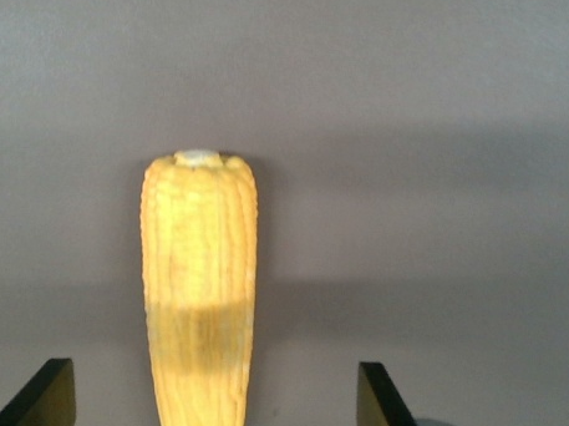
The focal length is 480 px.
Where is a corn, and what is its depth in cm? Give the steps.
Position in the image: (197, 194)
Opposite edges: (146, 312), (253, 312)
Apparent size = 253 - 146 = 107 px
Physical size ~ 4.7 cm
Distance = focal length * physical size / apparent size = 480 * 4.7 / 107 = 21.1 cm
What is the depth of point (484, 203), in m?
0.23
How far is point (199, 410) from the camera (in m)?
0.22
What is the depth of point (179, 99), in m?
0.23
